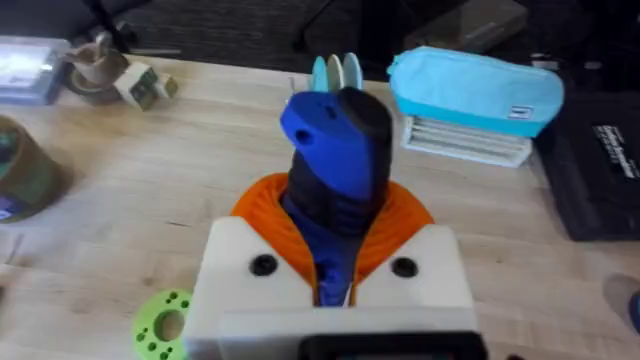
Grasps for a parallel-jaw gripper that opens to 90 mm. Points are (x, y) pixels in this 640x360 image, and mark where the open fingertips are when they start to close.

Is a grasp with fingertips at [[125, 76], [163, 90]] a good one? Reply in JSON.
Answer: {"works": true}

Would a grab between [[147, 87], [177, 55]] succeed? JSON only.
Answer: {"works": false, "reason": "finger_hits_object"}

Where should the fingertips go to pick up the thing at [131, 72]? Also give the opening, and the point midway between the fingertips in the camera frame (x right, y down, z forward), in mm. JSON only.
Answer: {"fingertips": [[124, 103], [157, 69]], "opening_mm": 84, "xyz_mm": [-309, -150, 618]}

